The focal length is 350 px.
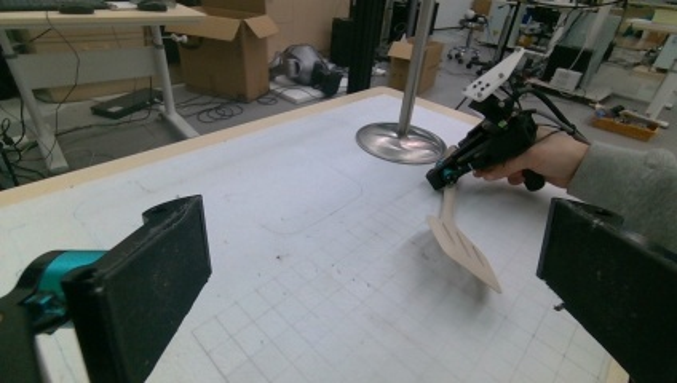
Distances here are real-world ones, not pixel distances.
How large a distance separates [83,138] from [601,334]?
2219mm

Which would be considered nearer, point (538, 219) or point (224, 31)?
point (538, 219)

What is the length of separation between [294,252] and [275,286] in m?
0.04

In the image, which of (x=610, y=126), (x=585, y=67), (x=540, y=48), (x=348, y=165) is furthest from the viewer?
(x=540, y=48)

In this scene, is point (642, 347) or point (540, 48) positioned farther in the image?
point (540, 48)

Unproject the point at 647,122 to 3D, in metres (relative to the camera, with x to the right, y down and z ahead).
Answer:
(2.224, -0.501, 2.479)

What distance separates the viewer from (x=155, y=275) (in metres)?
0.07

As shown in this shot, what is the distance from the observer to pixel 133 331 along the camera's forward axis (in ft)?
0.20

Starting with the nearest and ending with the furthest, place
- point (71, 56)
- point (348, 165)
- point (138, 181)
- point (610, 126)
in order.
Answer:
point (138, 181), point (348, 165), point (71, 56), point (610, 126)

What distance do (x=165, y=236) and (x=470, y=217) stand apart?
1.300 ft

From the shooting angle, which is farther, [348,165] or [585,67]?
[585,67]

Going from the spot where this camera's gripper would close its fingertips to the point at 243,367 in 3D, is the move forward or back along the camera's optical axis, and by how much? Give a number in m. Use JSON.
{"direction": "forward", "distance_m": 0.130}

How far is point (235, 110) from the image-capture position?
2206 mm

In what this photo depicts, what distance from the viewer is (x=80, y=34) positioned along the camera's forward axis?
1.79m

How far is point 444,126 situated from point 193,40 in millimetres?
2084

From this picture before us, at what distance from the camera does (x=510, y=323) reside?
0.29m

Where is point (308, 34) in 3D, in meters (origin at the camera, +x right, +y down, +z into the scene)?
(-0.270, -1.422, 3.124)

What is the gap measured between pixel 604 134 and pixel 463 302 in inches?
113.05

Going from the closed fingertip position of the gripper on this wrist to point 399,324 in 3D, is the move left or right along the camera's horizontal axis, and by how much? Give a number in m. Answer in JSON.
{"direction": "right", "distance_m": 0.041}

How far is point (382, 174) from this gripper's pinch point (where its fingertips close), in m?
0.37

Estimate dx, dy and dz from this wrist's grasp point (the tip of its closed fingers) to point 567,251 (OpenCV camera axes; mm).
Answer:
(43, 6, -35)

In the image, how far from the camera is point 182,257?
0.08 m

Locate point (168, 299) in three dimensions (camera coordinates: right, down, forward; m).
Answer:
(-0.035, 0.022, 0.072)

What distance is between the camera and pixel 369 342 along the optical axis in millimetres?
268

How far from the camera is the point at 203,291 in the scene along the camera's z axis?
294 millimetres

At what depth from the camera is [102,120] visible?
196.0 centimetres

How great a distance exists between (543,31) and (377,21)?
2599 millimetres
